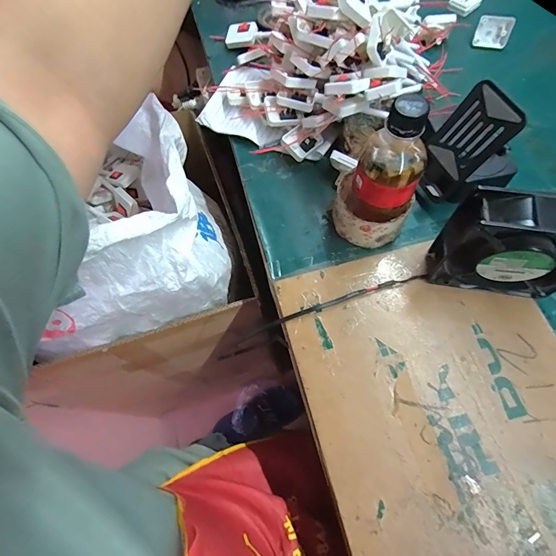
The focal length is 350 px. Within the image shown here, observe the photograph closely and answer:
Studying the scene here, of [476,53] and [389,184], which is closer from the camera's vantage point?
[389,184]

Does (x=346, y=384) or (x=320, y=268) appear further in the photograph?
(x=320, y=268)

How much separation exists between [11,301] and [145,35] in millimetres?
199

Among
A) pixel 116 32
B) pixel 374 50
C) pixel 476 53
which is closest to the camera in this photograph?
pixel 116 32

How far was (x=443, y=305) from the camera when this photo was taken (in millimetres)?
372

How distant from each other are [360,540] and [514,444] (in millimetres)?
162

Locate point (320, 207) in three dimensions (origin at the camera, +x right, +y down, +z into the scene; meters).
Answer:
(0.053, -0.088, 0.434)

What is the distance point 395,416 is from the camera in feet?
1.085

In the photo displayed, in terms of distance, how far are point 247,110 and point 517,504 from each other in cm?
52.6

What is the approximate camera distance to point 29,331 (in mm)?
209

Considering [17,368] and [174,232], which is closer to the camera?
[17,368]

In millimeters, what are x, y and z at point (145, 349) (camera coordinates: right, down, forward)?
(-185, 101, 493)

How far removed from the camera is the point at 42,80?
0.195 meters

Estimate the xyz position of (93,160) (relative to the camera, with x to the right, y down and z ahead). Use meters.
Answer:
(-0.128, -0.081, 0.242)

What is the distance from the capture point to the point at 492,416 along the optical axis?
32.7 centimetres

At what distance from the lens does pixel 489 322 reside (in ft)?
1.179

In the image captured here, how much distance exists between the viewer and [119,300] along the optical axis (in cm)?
34.8

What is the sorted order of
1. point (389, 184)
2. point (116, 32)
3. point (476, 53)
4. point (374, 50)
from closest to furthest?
point (116, 32) → point (389, 184) → point (374, 50) → point (476, 53)

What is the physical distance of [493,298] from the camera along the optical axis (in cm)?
37.0

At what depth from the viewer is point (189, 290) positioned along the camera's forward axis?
376 mm

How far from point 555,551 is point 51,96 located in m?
0.487

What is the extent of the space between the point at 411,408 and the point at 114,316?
0.312 meters

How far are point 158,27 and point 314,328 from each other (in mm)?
292
